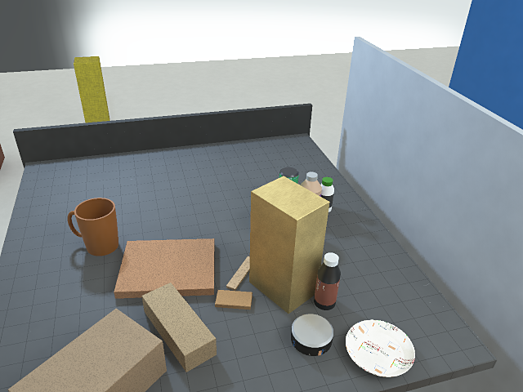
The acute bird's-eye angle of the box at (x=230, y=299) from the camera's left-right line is 4°.
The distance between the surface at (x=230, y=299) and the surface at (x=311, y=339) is 209 mm.
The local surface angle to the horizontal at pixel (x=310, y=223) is 90°.
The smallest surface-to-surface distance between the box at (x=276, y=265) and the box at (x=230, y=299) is 22 mm.
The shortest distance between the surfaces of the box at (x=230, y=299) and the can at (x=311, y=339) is 106 mm.
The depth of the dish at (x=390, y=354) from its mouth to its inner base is 16 mm.
